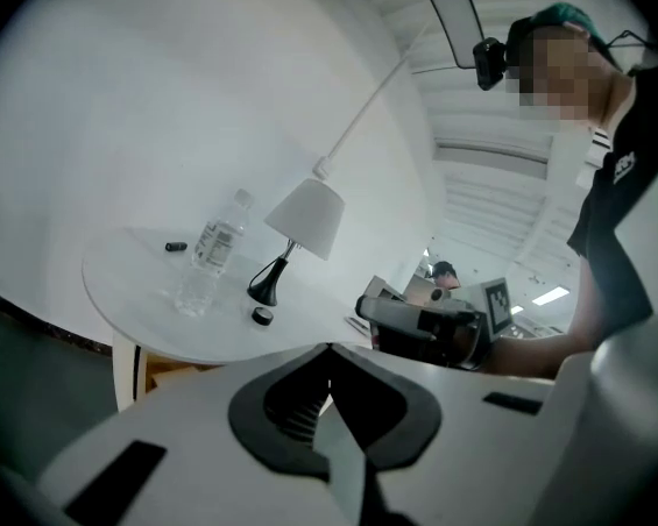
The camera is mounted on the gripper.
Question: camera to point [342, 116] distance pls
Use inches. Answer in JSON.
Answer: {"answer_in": 29.8}

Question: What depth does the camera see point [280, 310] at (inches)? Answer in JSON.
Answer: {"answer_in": 19.2}

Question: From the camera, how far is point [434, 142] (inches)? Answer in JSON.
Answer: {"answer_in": 55.7}

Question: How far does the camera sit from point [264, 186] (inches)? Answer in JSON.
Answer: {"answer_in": 26.9}

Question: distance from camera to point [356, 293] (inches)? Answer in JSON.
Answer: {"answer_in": 55.4}

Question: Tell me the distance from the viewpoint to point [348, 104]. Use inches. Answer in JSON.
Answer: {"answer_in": 29.2}

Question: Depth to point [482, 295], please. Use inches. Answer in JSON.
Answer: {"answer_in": 5.9}

